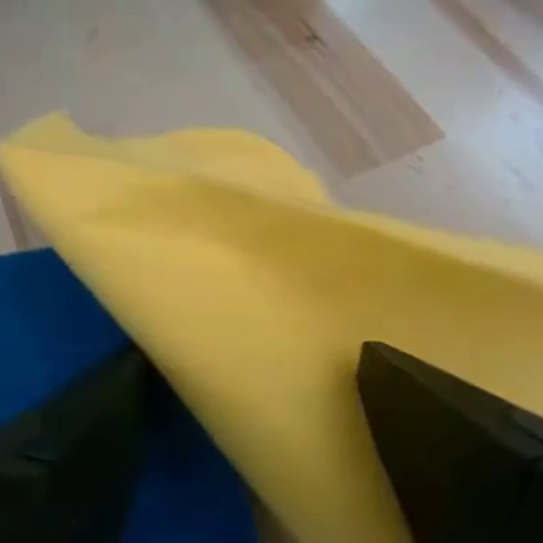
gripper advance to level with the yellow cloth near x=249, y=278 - 9 millimeters
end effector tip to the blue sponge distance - 52 millimeters
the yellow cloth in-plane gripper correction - 3 millimeters to the left and 17 millimeters up
